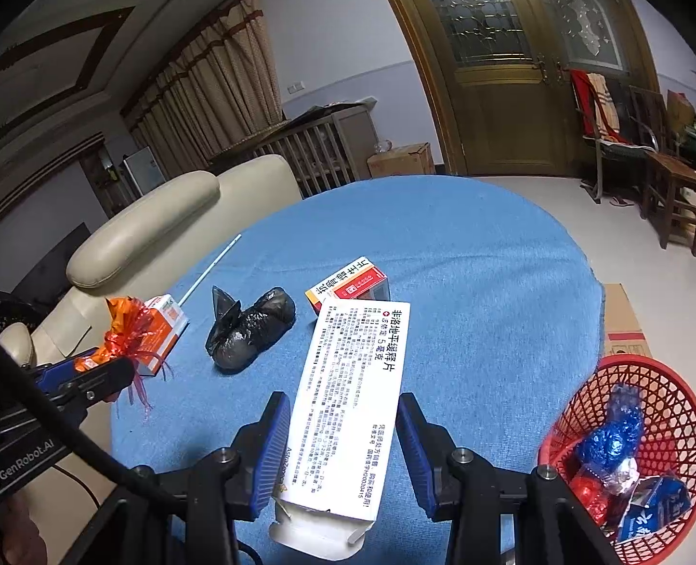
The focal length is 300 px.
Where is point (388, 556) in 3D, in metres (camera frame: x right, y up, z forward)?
(0.030, -0.181, 0.133)

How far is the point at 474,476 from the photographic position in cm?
6.1

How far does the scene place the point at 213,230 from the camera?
831 millimetres

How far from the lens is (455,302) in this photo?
1.029 ft

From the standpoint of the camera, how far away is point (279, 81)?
2451 millimetres

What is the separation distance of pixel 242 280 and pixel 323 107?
1863mm

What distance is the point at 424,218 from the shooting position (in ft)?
1.689

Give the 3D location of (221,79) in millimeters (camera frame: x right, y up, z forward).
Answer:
(-1344, 2305, 2488)

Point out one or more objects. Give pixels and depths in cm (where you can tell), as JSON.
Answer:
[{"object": "long white medicine box", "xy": [354, 381], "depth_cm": 11.9}, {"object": "small red-yellow box", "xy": [351, 285], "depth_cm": 31.9}, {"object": "red mesh basket", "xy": [672, 405]}, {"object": "knotted black bag", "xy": [250, 333], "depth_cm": 33.1}, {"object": "blue table", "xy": [479, 270], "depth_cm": 34.3}, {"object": "cardboard box", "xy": [623, 323]}]

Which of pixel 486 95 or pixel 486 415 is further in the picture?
pixel 486 95

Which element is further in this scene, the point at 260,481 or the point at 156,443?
the point at 156,443

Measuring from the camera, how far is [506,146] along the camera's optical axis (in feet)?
6.960

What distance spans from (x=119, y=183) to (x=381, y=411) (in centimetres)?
496.6

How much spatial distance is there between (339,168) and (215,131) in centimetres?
198.1

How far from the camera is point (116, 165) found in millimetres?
3193

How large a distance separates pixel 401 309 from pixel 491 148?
269.8 cm

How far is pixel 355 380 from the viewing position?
0.119 meters

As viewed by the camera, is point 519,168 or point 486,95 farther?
point 519,168
